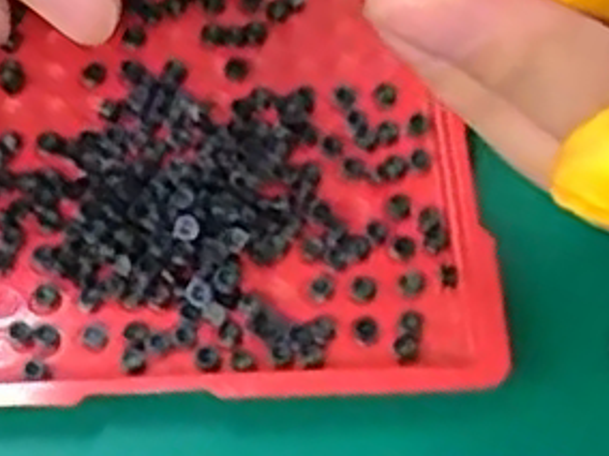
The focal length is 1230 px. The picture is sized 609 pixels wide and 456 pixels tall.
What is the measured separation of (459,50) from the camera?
0.161m

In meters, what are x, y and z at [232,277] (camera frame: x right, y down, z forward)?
(-0.013, 0.009, 0.216)

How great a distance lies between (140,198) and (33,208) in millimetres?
20

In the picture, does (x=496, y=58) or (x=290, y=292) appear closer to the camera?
(x=496, y=58)

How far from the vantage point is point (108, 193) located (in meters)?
0.222

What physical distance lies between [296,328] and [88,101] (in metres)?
0.061

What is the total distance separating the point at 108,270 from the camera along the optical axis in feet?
0.708

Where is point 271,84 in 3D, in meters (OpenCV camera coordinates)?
(-0.007, -0.028, 0.240)

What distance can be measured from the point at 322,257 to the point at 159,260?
29 millimetres

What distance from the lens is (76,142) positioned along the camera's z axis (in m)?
0.229

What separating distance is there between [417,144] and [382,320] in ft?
0.120

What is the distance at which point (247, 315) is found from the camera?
0.703 ft

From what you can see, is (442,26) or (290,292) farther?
(290,292)

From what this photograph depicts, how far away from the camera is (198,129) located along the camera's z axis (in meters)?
0.232

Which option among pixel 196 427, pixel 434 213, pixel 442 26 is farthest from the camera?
pixel 434 213

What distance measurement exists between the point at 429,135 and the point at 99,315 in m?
0.070

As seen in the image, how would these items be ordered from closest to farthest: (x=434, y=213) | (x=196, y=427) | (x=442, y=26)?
(x=442, y=26) < (x=196, y=427) < (x=434, y=213)

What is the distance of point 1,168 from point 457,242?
0.277 feet

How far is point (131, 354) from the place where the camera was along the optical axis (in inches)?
8.28

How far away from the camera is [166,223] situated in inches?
8.64

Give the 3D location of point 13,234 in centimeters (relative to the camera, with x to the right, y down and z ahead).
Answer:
(-5.2, 0.1, 21.9)

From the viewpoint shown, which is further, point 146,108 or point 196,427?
point 146,108

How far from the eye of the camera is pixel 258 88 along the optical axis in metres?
0.238
